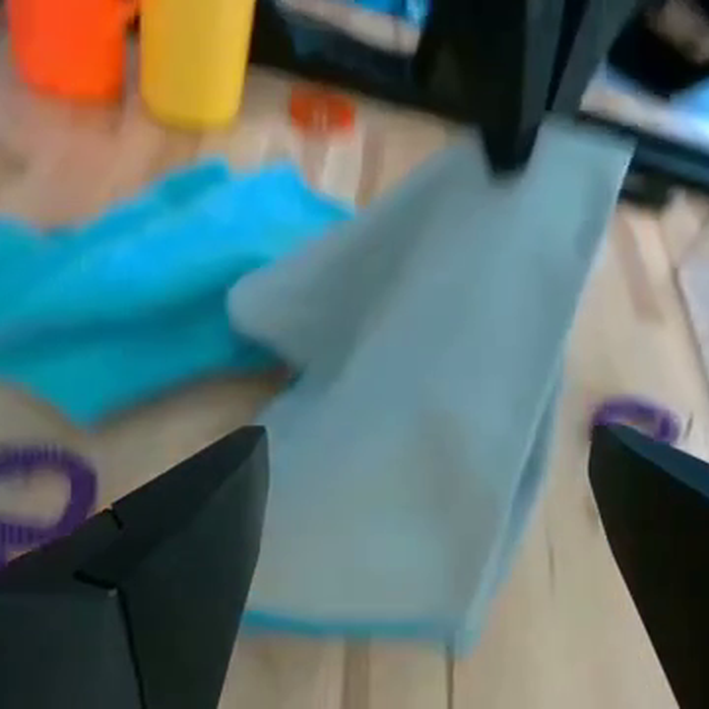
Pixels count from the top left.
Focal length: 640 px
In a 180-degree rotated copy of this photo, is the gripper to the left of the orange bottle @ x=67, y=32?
yes

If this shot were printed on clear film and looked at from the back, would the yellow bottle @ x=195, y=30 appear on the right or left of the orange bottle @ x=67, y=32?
left

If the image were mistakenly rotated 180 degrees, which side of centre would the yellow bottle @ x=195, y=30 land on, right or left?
right

